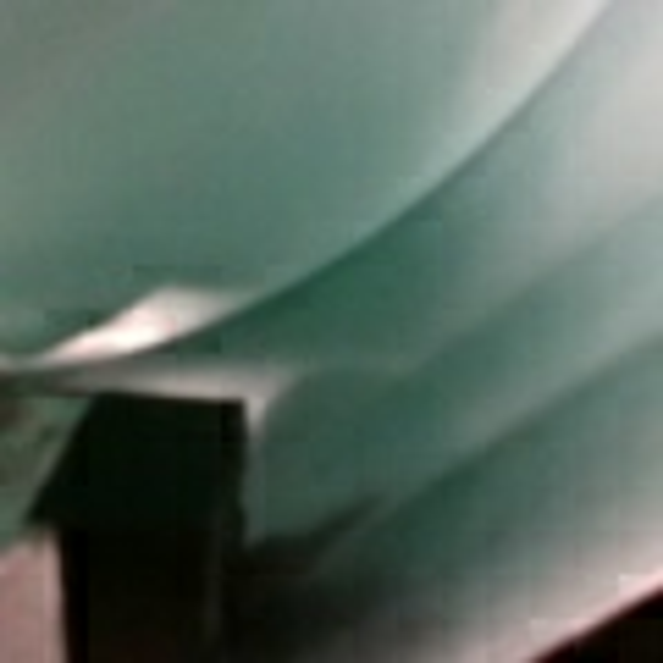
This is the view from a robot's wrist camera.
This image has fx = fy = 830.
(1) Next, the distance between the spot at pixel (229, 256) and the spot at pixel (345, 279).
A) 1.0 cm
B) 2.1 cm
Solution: B
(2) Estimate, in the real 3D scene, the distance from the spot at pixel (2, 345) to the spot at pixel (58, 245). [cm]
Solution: 2.0 cm.
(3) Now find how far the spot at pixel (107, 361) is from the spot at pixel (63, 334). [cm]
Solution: 1.0 cm.
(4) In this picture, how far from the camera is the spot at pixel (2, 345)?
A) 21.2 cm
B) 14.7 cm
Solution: B
